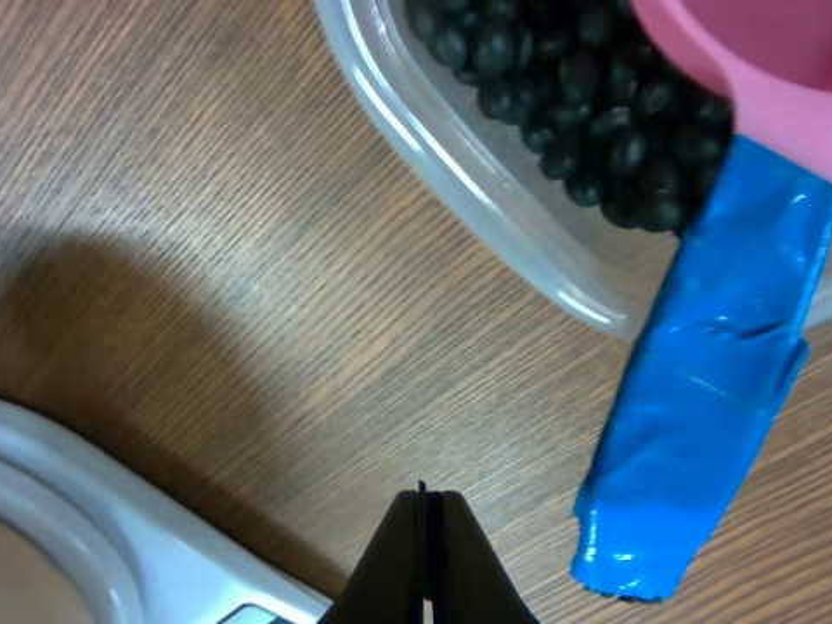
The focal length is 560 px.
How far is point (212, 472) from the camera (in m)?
0.22
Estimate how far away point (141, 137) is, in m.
0.17
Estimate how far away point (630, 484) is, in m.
0.09
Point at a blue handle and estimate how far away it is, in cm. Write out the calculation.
Position in the image: (720, 349)
Edge pixels: (634, 348), (776, 413)
Size in the image = sqrt((776 - 634)^2 + (413 - 348)^2) = 156 px
Real size: about 2.4 cm
Depth = focal length * real size / size in the image = 560 * 2.4 / 156 = 8.6 cm
